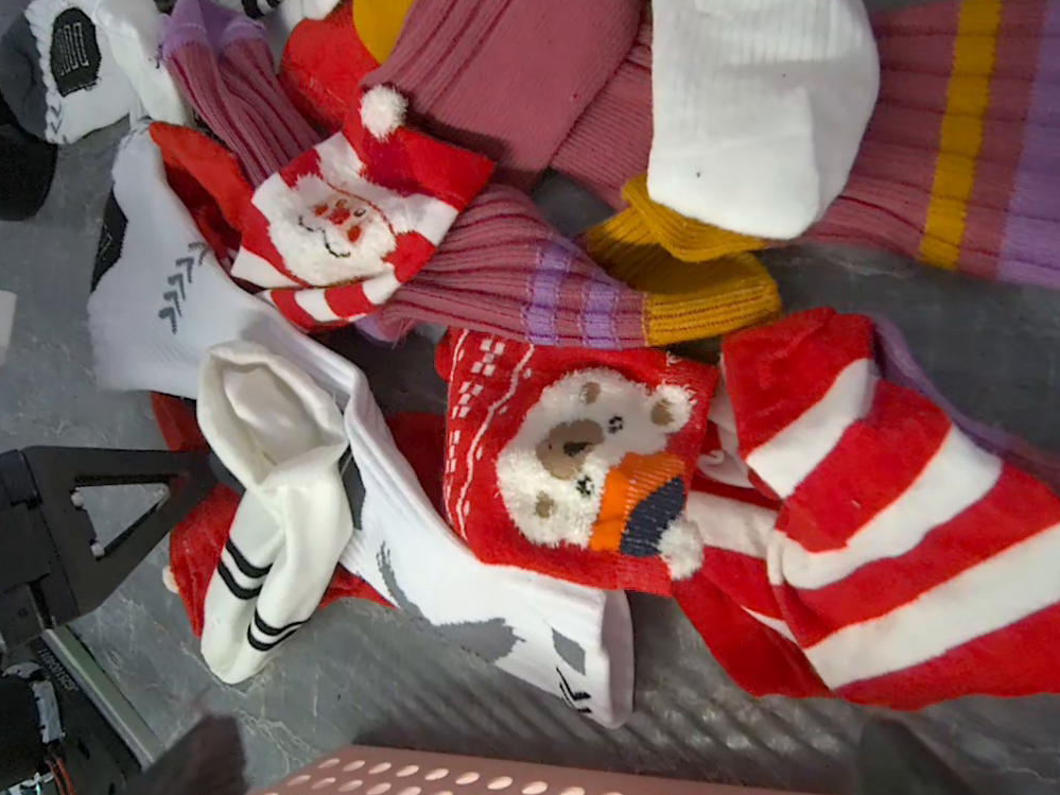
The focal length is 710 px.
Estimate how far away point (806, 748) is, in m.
0.225
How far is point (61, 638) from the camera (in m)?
0.459
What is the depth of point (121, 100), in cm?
41.7
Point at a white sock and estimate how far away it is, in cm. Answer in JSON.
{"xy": [765, 44], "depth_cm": 20.1}
